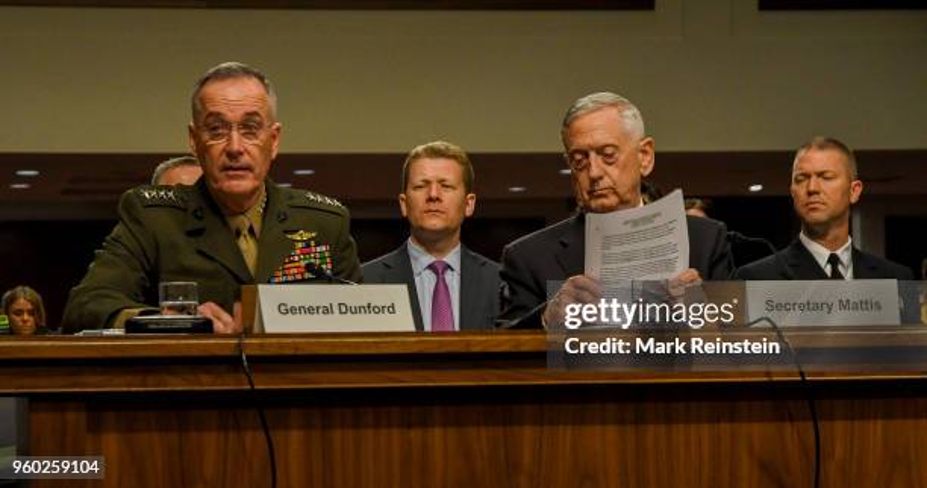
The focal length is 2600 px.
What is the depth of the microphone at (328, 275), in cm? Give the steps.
Edge pixels: (308, 262), (355, 284)
Physical size parallel to the image plane ≈ 9.1 cm
Size in pixels = √((355 - 308)² + (284 - 262)²) = 52 px
Distance from the camera = focal length × physical size / size in pixels = 2600 × 9.1 / 52 = 455.0 cm
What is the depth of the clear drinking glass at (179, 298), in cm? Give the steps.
Edge pixels: (159, 298), (199, 298)
Physical size parallel to the image plane ≈ 6.9 cm
Size in pixels = 199 - 159 = 40 px
Distance from the camera = focal length × physical size / size in pixels = 2600 × 6.9 / 40 = 448.5 cm
